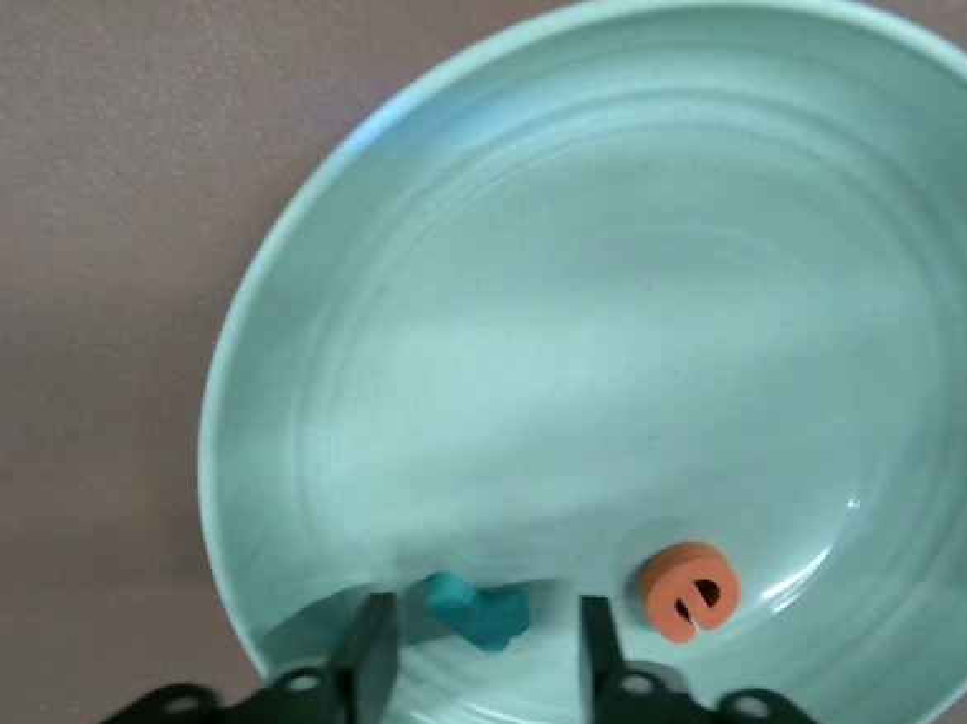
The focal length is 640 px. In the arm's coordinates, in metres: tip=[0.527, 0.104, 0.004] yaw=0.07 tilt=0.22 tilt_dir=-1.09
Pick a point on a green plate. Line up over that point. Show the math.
Green plate: pixel (666, 273)
Spot straight below the gripper: (490, 632)
Offset right in the picture ≈ 0.042 m
Offset up in the picture ≈ 0.090 m
Picture right, in the arm's axes = (cos(yaw), sin(yaw)) = (cos(0.07), sin(0.07)) = (0.998, 0.070)
Picture up, in the arm's axes = (-sin(yaw), cos(yaw)) = (-0.070, 0.998)
Move = offset right * picture right + offset up * picture up = 0.042 * (0.998, 0.070) + 0.090 * (-0.070, 0.998) = (0.036, 0.093) m
New position = tip + move = (0.527, 0.104) + (0.036, 0.093) = (0.563, 0.197) m
Distance to move = sqrt(0.036^2 + 0.093^2) = 0.100 m
Lined up before the move (within 0.02 m)? 0.100 >= 0.02, so no
